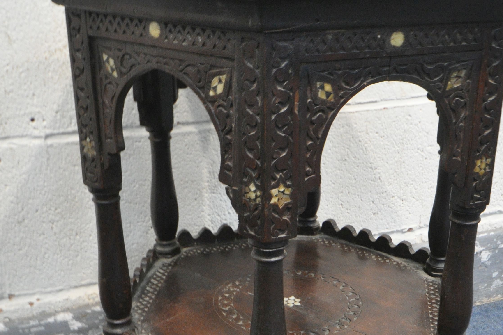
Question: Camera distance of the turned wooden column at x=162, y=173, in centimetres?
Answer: About 108.1 centimeters.

